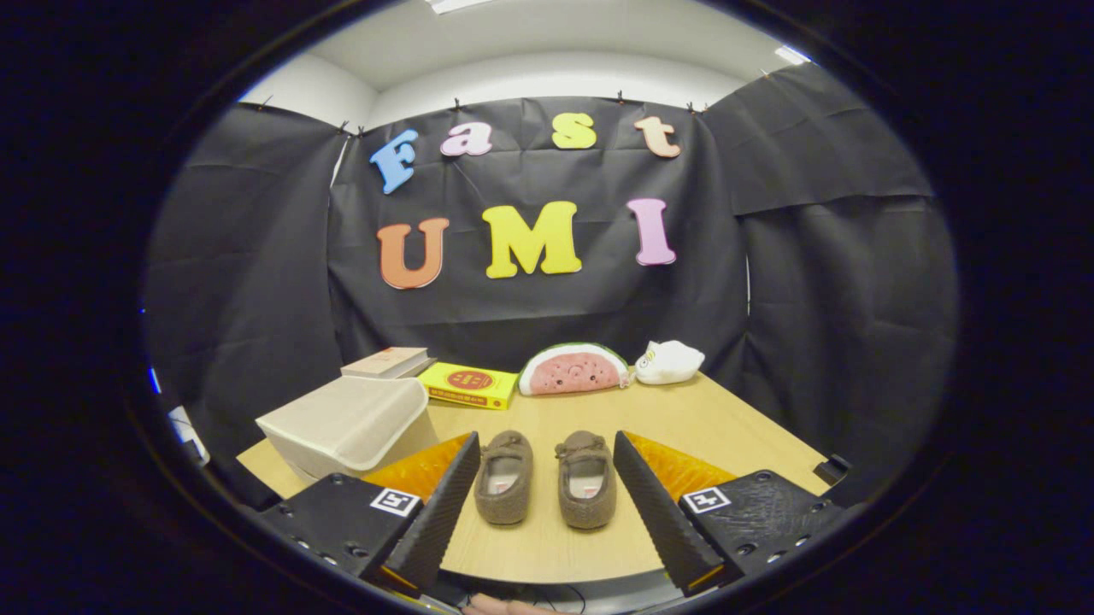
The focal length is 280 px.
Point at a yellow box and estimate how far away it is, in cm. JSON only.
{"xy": [469, 385], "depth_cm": 67.9}
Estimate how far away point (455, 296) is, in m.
1.01
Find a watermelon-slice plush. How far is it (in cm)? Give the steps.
Pixel: (573, 369)
Opposite edges: (522, 372), (626, 363)
Apparent span = sqrt((626 - 522)^2 + (372 - 363)^2) = 104 px
True span: about 28.3 cm
Depth = focal length * true span / apparent span = 280 * 28.3 / 104 = 76.2 cm
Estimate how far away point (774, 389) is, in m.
0.79
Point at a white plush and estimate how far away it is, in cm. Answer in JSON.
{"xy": [668, 361], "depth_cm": 67.7}
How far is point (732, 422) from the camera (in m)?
0.45
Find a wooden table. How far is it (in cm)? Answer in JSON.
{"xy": [735, 418], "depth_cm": 46.2}
